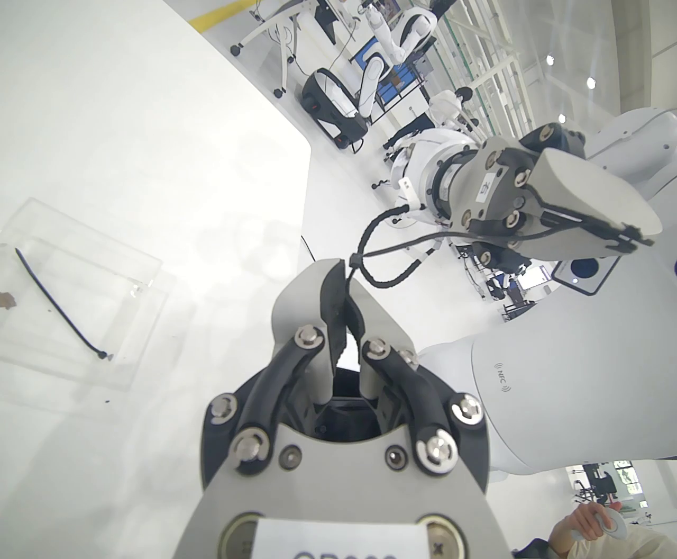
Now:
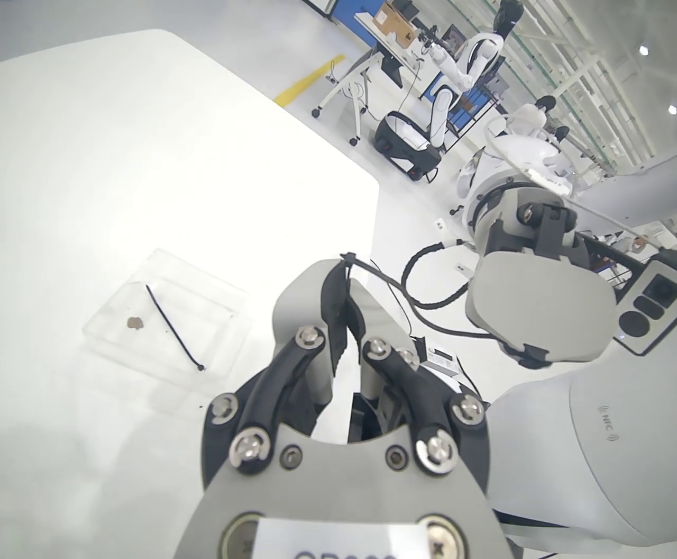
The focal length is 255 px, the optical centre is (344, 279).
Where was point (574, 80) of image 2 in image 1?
[489, 76]
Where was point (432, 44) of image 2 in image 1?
[370, 5]
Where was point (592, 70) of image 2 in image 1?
[505, 70]
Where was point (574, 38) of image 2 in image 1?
[498, 34]
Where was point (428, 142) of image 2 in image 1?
[357, 110]
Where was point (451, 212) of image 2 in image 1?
[373, 186]
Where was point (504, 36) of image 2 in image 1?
[438, 16]
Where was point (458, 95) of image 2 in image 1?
[389, 67]
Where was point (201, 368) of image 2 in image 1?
[102, 356]
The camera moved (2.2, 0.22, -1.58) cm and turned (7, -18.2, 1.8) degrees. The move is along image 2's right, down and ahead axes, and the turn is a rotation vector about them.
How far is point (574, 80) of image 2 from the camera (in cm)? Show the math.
Same point in image 1: (489, 76)
Lens distortion: too large to triangulate
Depth by eye ~ 404.2 cm
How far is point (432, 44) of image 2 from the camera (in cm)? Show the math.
Same point in image 1: (370, 5)
Lens distortion: too large to triangulate
Depth by eye ~ 186.1 cm
